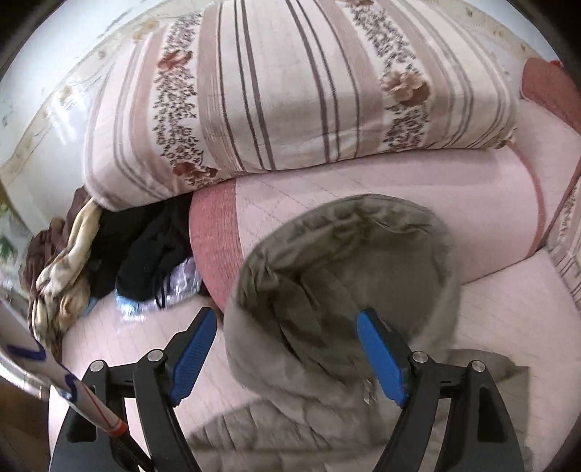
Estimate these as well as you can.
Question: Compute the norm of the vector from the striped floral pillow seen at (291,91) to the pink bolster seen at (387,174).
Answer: approx 17.0 centimeters

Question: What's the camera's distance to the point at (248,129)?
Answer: Close to 22.5 centimeters.

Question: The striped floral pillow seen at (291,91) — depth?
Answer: That's 19.7 centimeters.

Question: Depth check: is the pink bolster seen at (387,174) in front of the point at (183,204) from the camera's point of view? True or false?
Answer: true

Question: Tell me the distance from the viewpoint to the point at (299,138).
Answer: The camera is 24.2 centimeters from the point at (299,138).

